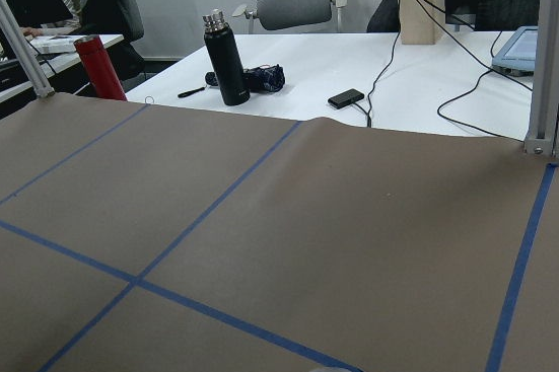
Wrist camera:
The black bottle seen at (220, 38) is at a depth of 109.4 cm.
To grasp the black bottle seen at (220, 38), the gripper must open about 6.9 cm.
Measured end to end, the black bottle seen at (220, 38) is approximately 22.1 cm.
